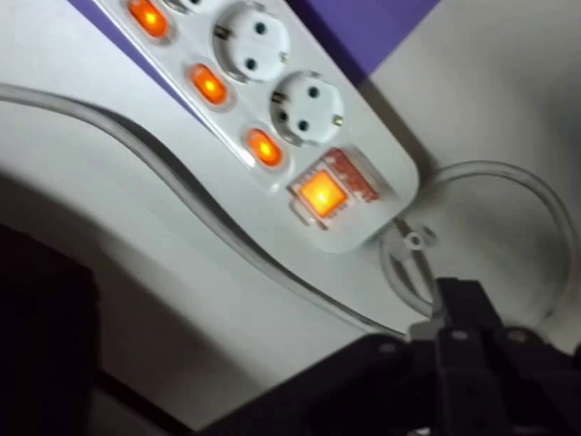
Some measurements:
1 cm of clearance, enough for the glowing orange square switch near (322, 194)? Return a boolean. false
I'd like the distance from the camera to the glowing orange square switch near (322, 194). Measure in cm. 29 cm
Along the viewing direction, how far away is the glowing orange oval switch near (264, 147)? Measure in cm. 28 cm
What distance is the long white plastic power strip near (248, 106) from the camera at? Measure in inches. 11 in
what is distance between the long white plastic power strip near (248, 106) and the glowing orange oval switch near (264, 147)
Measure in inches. 1 in
